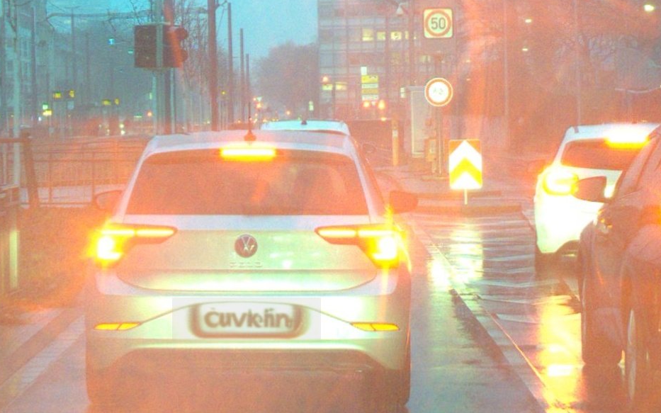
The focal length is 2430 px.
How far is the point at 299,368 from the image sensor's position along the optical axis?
1200 cm

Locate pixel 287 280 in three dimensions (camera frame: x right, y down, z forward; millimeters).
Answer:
(-211, 367, 12035)

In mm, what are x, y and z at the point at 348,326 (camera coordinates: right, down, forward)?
(87, 592, 11999)

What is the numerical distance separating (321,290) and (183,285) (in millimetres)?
690

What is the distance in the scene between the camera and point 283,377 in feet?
39.4

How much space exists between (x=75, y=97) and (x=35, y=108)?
308 mm

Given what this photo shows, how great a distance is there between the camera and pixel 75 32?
17899mm

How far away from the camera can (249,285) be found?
12046 millimetres

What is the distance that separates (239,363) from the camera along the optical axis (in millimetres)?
11983

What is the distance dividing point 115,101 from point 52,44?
625mm

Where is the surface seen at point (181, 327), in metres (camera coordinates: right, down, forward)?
(-0.73, 0.59, 11.98)

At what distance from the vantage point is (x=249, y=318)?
39.3ft

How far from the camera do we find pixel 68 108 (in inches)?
707

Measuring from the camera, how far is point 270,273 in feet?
39.5

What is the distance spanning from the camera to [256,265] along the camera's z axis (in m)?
12.0
